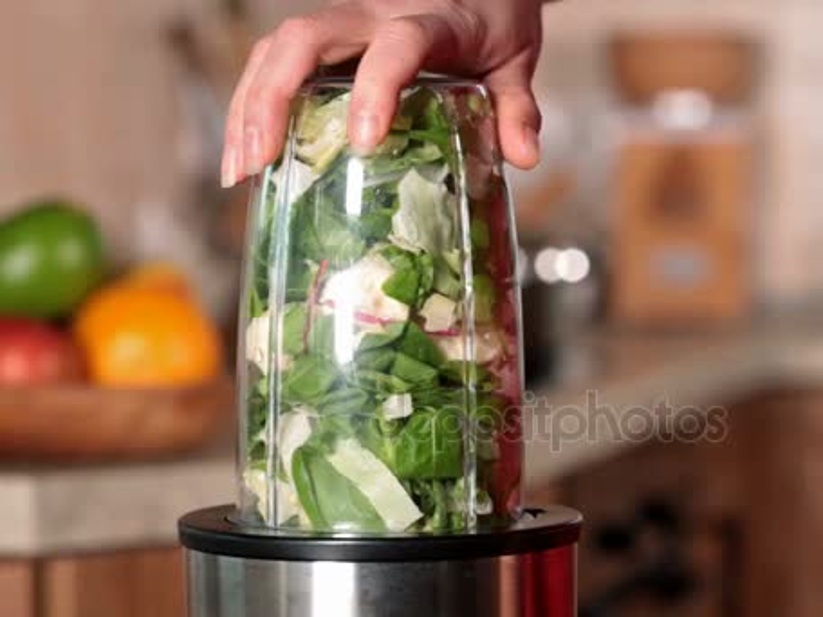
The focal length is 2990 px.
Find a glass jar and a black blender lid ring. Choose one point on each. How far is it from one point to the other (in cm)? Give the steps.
Glass jar: pixel (383, 323), depth ~ 93.5 cm
Black blender lid ring: pixel (378, 549), depth ~ 90.2 cm
Offset across the image ~ 6.8 cm
Depth offset = 93.5 - 90.2 = 3.3 cm
Total distance = sqrt(offset across the image**2 + depth offset**2) = sqrt(6.8**2 + 3.3**2) = 7.6 cm
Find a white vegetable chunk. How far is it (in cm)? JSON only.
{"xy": [376, 484], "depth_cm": 92.6}
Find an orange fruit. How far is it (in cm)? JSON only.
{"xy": [147, 338], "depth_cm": 181.1}
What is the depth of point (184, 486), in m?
1.712
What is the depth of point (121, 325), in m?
1.833
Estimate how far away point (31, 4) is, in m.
2.222
